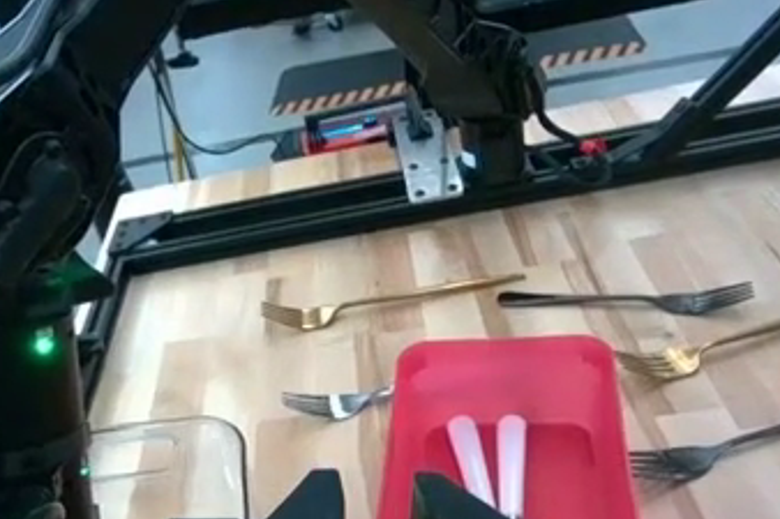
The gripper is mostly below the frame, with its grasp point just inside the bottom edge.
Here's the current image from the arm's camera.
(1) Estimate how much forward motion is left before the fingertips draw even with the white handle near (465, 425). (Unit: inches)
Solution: Approximately 13.8 inches.
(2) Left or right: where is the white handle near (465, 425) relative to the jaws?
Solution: I'm going with right.
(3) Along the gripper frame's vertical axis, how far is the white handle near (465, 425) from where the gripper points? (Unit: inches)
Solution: It's 5.7 inches down in the gripper's frame.
